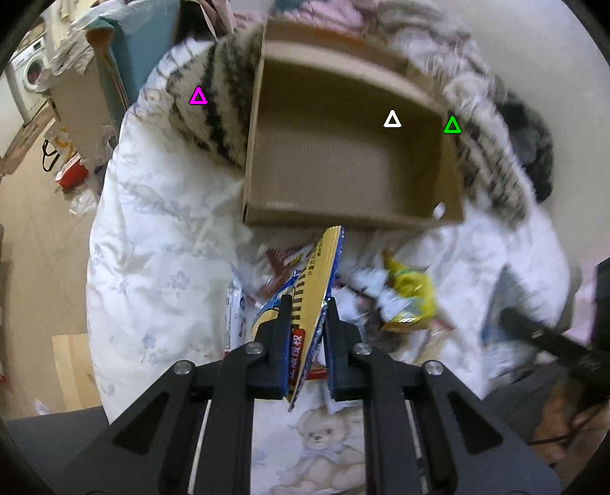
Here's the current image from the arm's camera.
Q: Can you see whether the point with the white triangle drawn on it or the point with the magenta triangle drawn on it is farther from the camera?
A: the point with the white triangle drawn on it
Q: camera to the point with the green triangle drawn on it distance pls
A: 36cm
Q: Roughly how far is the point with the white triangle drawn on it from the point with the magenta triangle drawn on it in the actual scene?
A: 29cm
